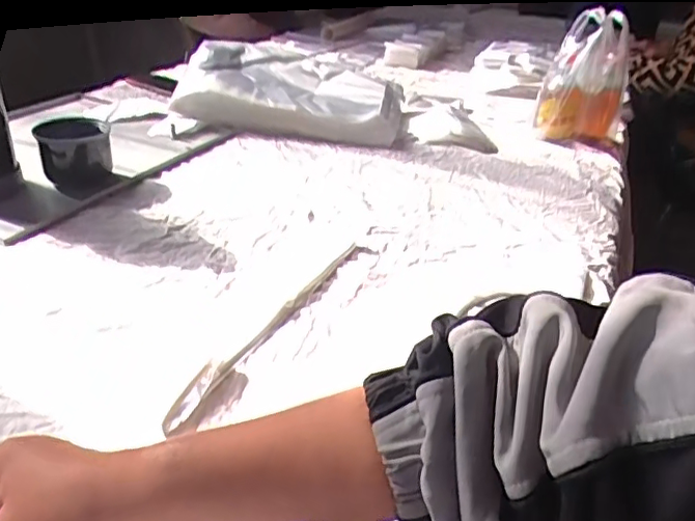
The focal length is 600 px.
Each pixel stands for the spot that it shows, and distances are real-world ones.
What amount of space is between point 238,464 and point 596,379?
172 mm

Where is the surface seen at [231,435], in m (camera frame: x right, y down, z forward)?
(-0.058, 0.088, 0.304)

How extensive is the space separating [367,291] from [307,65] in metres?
0.664

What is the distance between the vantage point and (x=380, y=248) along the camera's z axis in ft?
2.252

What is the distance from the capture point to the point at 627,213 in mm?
921

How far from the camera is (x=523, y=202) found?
828mm

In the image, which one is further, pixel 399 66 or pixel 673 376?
pixel 399 66

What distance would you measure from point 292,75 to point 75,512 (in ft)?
3.189

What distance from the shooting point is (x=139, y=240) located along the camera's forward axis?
2.234ft

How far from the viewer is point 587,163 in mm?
966

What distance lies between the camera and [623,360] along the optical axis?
9.37 inches

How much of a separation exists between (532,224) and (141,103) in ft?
2.294

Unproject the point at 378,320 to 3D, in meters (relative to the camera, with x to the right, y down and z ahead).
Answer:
(0.031, 0.061, 0.616)

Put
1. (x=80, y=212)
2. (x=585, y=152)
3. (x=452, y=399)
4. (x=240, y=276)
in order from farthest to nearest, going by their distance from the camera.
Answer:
(x=585, y=152)
(x=80, y=212)
(x=240, y=276)
(x=452, y=399)

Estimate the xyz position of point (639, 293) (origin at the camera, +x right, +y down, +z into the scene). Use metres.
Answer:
(0.120, 0.013, 0.247)

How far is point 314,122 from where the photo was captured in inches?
39.38

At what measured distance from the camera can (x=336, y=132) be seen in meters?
1.000

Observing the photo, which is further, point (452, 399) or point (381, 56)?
point (381, 56)

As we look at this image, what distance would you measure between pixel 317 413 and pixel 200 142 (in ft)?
2.363

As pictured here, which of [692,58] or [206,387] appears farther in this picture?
[692,58]

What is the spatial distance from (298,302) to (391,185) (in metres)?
0.324

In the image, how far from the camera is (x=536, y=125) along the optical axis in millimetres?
1105

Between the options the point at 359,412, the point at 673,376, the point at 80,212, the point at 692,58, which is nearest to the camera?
the point at 673,376
